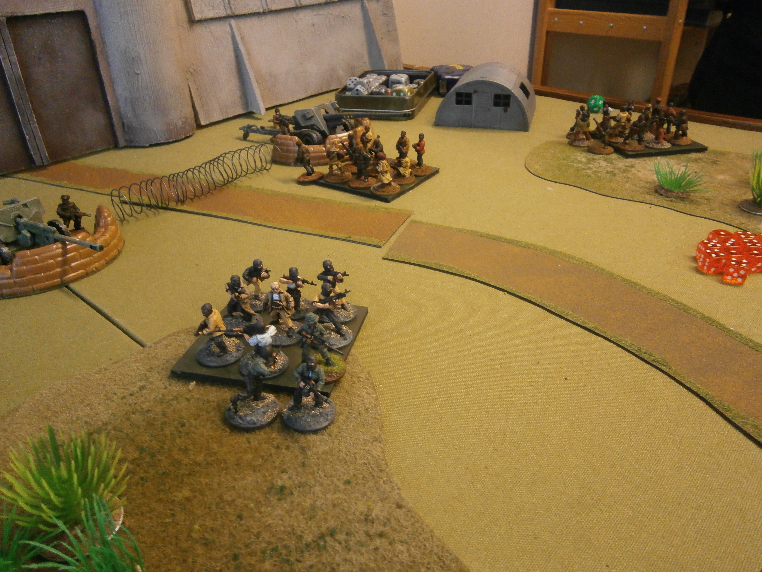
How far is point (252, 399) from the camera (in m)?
0.245
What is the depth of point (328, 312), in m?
0.297
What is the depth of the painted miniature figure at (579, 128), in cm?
57.6
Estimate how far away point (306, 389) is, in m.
0.241
